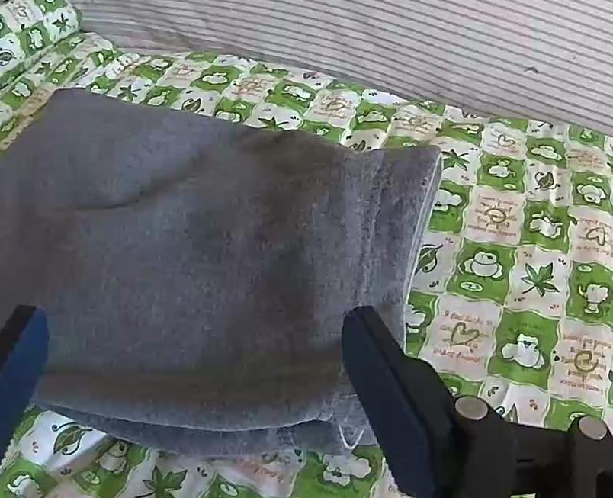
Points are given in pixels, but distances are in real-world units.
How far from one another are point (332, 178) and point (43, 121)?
0.751 ft

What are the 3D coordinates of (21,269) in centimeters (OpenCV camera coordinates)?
(-16.9, 1.7, 24.5)

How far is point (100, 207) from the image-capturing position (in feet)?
0.88

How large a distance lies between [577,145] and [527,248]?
143 mm

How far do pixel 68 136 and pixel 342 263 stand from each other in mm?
212

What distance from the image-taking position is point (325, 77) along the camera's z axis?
42.3cm

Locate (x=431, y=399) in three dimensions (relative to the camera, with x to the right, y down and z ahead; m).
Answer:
(0.026, 0.030, 0.089)

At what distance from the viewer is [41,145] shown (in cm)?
28.7

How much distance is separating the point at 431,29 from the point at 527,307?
28.7 cm

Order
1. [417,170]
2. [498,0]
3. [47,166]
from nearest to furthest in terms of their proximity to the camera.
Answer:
[417,170], [47,166], [498,0]

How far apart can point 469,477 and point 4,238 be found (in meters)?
0.29

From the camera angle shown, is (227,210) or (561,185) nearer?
(227,210)

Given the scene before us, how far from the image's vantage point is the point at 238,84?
1.348 feet

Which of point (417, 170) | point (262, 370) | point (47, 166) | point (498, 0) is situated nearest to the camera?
point (262, 370)

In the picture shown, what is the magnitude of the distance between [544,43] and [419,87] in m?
0.14

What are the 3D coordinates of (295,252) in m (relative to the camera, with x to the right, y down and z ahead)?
(-0.005, 0.002, 0.232)

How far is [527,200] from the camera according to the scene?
308 millimetres

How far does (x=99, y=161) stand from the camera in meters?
0.28

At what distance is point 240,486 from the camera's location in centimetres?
20.7

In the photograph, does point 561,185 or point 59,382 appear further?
point 561,185

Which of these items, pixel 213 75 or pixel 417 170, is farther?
pixel 213 75

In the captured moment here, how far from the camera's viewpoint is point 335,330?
211 millimetres

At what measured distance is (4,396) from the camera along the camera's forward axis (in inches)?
3.09
